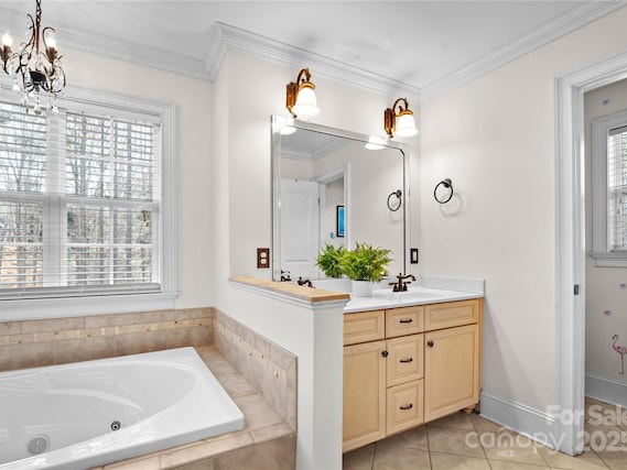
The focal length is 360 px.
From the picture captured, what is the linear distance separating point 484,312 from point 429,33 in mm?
1841

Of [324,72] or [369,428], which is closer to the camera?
[369,428]

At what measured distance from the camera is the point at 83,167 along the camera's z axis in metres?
2.20

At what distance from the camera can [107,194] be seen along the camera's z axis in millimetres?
2265

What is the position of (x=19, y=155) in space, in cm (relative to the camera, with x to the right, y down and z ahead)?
(-169, -45, 202)

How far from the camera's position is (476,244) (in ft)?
8.30

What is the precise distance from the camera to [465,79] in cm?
262

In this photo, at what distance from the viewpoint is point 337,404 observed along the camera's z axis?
57.5 inches

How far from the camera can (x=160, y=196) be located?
2397 millimetres

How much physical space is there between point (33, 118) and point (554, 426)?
348 cm

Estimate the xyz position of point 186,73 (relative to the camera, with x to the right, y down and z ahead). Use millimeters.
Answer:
(-878, -1122, 2462)

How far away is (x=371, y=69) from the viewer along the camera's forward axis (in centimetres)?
260

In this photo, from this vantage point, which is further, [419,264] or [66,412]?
[419,264]

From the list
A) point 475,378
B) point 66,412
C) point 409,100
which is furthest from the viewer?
point 409,100

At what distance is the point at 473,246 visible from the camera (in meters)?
2.55

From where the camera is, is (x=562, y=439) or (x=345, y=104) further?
(x=345, y=104)

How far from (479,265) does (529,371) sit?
71cm

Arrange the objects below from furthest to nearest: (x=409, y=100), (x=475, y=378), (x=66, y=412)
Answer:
(x=409, y=100) → (x=475, y=378) → (x=66, y=412)

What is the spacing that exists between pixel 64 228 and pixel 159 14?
1363mm

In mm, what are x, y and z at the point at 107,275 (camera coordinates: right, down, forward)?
(-1310, 259, 2251)

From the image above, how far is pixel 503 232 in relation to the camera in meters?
2.37

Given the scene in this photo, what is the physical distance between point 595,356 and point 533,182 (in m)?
1.62

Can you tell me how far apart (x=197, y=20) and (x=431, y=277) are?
2.38 m
